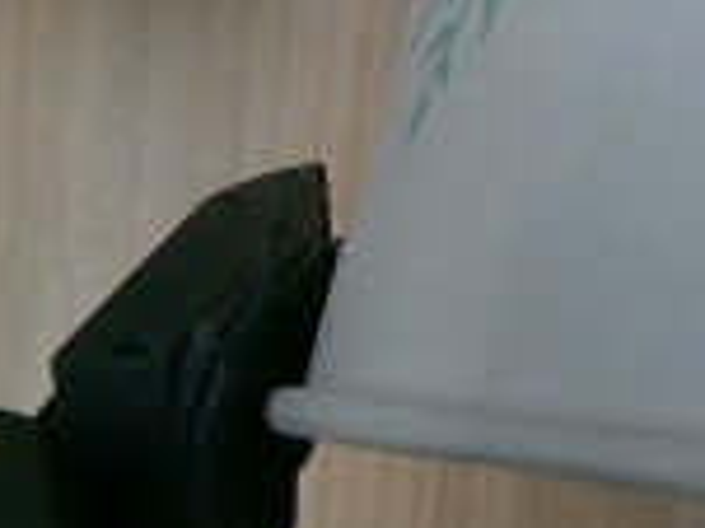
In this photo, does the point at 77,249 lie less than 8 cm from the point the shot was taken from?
No

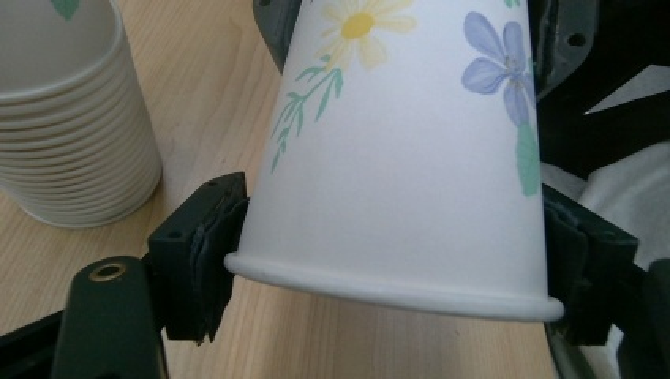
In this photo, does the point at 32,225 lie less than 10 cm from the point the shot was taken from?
No

